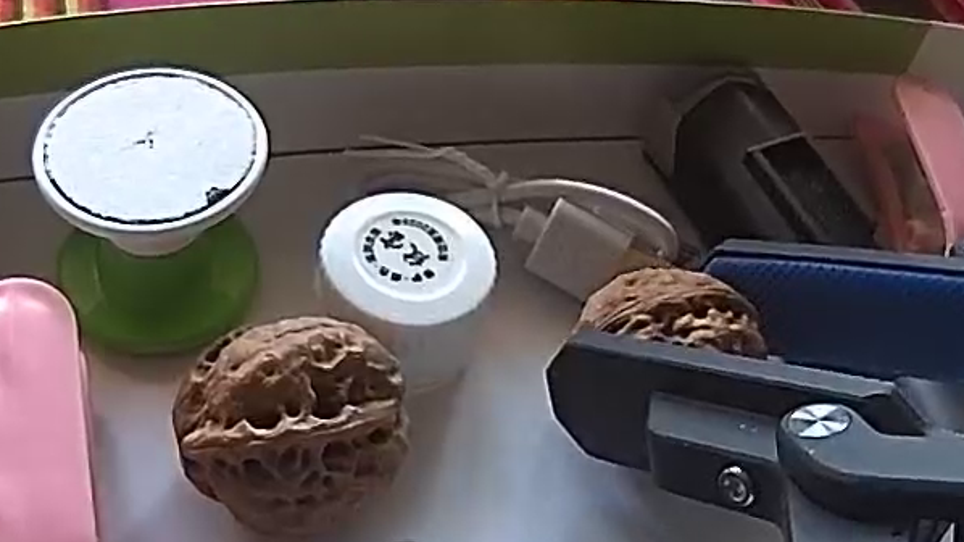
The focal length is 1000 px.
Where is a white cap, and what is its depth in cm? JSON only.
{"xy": [408, 265], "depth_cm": 14.6}
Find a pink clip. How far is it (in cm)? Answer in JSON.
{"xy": [21, 468], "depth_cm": 11.3}
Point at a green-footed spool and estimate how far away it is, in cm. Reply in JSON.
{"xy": [150, 210], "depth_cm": 12.9}
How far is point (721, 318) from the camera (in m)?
0.142
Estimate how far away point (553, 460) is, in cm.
15.2
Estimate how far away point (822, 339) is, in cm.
14.6
